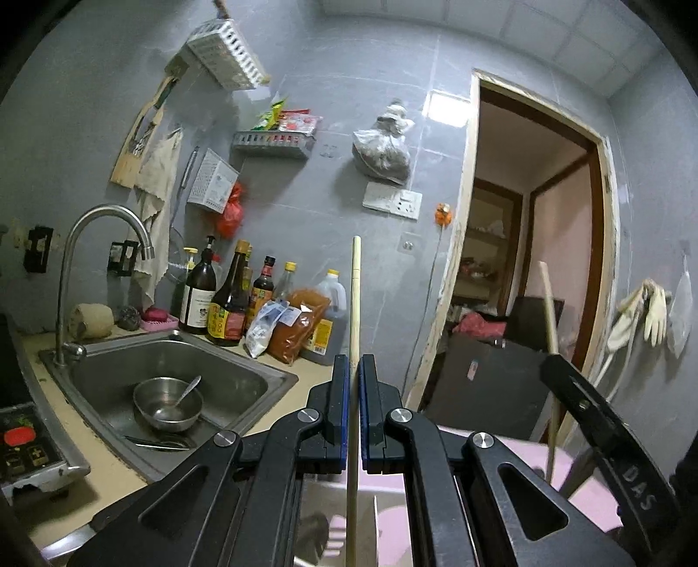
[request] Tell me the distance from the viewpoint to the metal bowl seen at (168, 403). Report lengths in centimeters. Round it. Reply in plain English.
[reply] In camera coordinates, the metal bowl seen at (168, 403) has a depth of 47 cm.
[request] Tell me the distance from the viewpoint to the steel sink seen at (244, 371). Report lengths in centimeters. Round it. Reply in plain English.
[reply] In camera coordinates, the steel sink seen at (244, 371) has a depth of 54 cm.
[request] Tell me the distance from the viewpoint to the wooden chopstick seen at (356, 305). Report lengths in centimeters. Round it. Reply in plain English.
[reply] In camera coordinates, the wooden chopstick seen at (356, 305) has a depth of 15 cm.
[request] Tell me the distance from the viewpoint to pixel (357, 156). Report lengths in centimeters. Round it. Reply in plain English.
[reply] In camera coordinates, pixel (357, 156) has a depth of 72 cm.
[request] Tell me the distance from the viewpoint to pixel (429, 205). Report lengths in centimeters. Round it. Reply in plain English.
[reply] In camera coordinates, pixel (429, 205) has a depth of 76 cm.
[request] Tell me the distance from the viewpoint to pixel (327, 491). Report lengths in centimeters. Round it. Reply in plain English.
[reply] In camera coordinates, pixel (327, 491) has a depth of 12 cm.
